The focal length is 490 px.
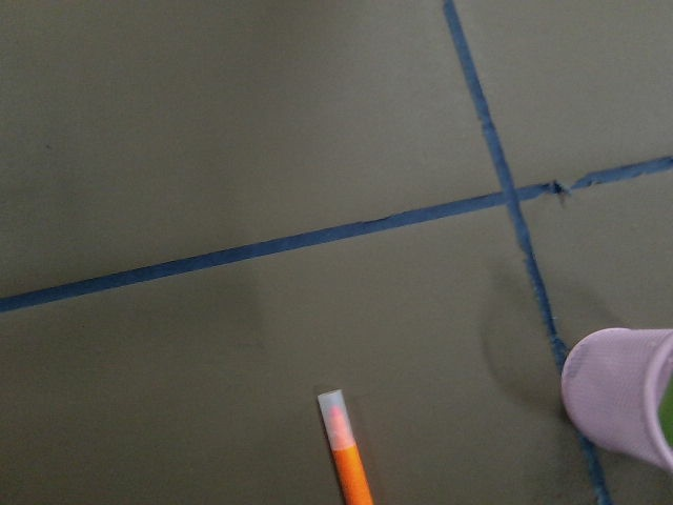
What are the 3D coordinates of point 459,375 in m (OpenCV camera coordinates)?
(0.084, 0.082, 0.334)

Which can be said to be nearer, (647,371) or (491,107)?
(647,371)

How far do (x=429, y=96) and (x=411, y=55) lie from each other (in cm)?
3.7

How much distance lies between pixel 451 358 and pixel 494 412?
45 mm

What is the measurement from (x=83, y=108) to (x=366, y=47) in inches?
8.73

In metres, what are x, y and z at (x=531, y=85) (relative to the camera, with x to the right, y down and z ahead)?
(0.149, -0.129, 0.371)

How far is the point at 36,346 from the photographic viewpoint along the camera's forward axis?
0.34 metres

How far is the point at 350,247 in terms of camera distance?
0.35m

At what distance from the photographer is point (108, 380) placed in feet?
1.10

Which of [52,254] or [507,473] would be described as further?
[52,254]

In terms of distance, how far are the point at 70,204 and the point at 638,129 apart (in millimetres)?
426

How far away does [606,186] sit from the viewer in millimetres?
356

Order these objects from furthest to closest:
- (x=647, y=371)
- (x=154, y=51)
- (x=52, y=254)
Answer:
(x=154, y=51), (x=52, y=254), (x=647, y=371)

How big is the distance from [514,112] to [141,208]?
287 millimetres

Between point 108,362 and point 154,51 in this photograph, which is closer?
point 108,362

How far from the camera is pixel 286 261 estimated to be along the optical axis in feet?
1.15

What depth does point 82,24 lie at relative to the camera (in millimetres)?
384

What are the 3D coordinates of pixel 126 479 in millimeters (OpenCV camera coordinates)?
(-140, 150, 326)

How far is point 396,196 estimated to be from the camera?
357 mm

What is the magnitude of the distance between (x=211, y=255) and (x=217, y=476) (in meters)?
0.15

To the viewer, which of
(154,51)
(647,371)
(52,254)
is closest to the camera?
(647,371)

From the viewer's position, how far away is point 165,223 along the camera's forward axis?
355 mm

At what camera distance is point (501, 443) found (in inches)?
12.82
